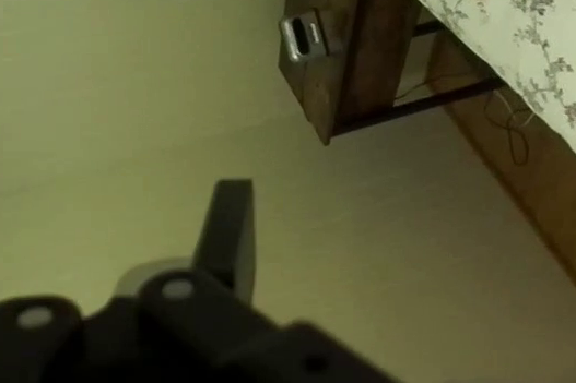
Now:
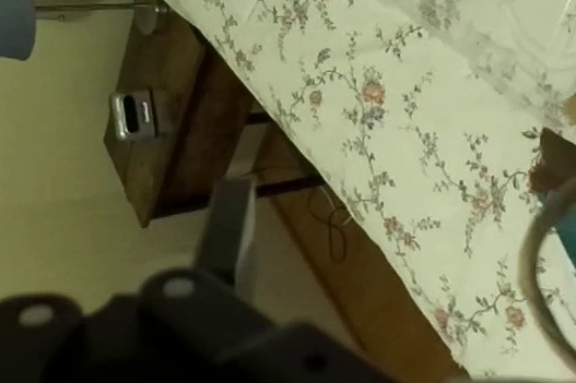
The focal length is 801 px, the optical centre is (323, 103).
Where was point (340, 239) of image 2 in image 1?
[521, 141]
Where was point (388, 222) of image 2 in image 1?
[569, 108]
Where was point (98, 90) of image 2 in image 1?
[268, 16]
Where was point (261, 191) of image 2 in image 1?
[436, 100]
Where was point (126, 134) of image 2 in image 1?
[298, 57]
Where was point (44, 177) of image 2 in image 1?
[228, 106]
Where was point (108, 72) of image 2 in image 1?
out of view
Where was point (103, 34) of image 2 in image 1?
out of view
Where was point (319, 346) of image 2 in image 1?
on the gripper
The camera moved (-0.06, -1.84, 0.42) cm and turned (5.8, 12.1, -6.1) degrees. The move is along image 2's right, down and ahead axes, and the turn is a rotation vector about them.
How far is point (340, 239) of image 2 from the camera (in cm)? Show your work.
Match in image 1: (521, 141)
Lens distortion: small
With the camera's turn undone = (521, 141) rotated by (-5.8, -12.1, 6.1) degrees = (340, 232)
Shift in y = 232 - 239 = -7 px, too small to triangulate
Depth by eye ~ 228.1 cm
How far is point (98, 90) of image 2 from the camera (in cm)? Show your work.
Match in image 1: (268, 16)
Lens distortion: small
With the camera's turn undone = (268, 16) rotated by (-5.8, -12.1, 6.1) degrees = (100, 81)
Shift in y = 81 - 90 = -9 px, too small to triangulate
Depth by eye ~ 204.9 cm
